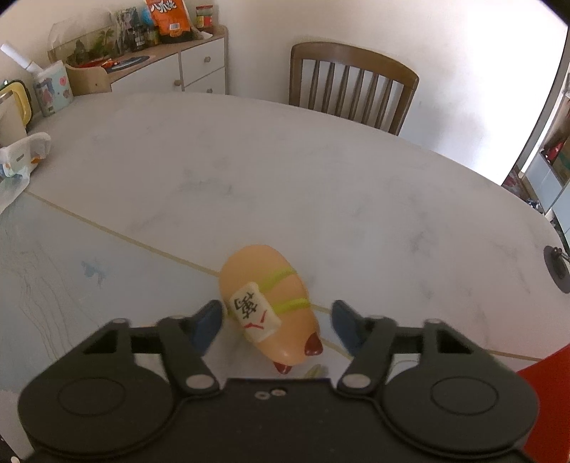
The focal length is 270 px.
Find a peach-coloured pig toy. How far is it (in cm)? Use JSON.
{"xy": [269, 308], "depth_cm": 13.3}
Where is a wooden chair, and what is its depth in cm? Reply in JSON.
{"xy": [380, 61], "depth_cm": 69.8}
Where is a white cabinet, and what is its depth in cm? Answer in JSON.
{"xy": [185, 68], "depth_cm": 69.4}
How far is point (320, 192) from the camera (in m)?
0.257
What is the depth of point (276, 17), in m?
0.713
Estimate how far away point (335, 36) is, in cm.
71.6
